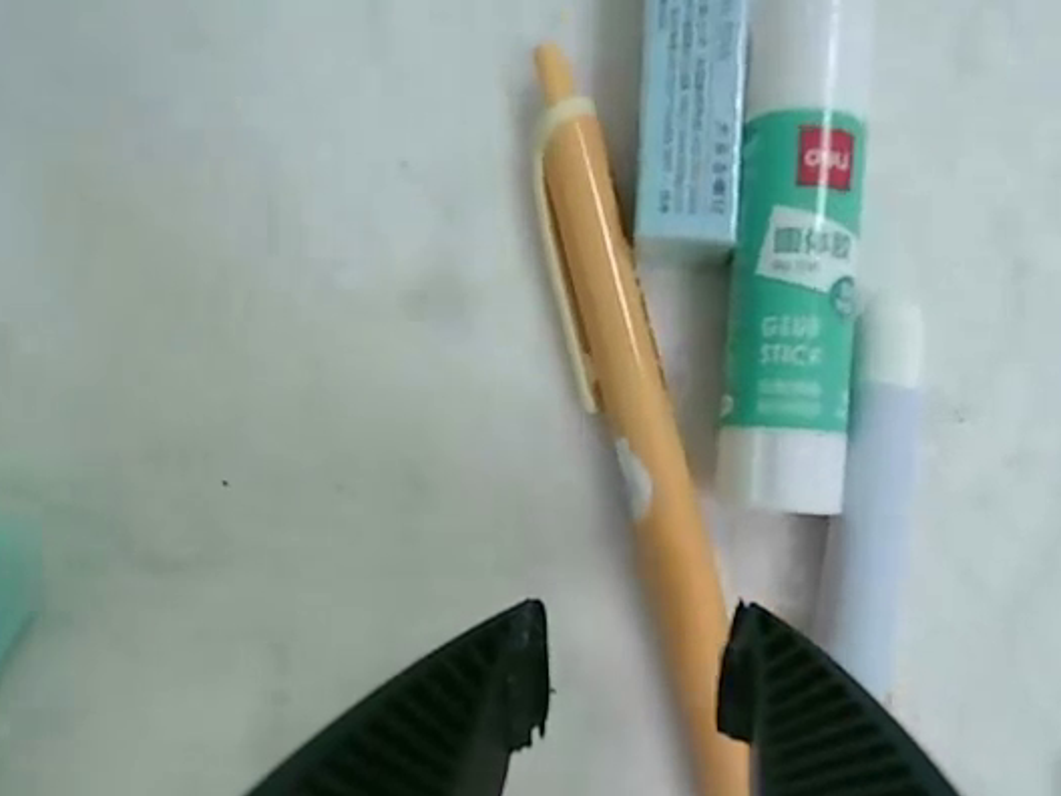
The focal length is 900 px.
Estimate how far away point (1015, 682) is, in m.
0.15
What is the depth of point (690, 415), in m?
0.15
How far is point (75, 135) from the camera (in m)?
0.15
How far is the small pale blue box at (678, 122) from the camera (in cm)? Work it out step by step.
True size ~ 1.5 cm
Edges: (640, 120), (742, 126)
Apparent size = sqrt((742 - 640)**2 + (126 - 120)**2) = 102 px
Distance = focal length * true size / apparent size = 900 * 1.5 / 102 = 13.2 cm
